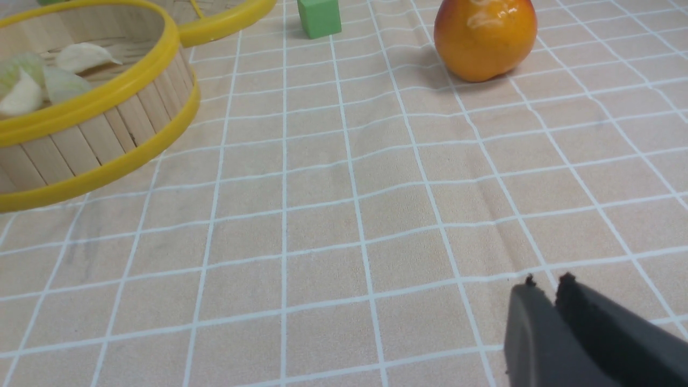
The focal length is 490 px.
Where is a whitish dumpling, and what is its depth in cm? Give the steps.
Position in the image: (82, 57)
Opposite edges: (84, 42), (89, 68)
Span in the image = √((89 - 84)² + (68 - 42)²) = 26 px
Actual span ≈ 2.2 cm
Distance from the camera = focal length · actual span / span in the image = 490 · 2.2 / 26 = 41.5 cm
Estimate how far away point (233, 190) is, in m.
0.34
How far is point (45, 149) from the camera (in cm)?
32.9
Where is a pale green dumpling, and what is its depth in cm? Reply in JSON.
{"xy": [27, 61], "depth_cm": 41.5}
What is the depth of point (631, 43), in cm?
42.1
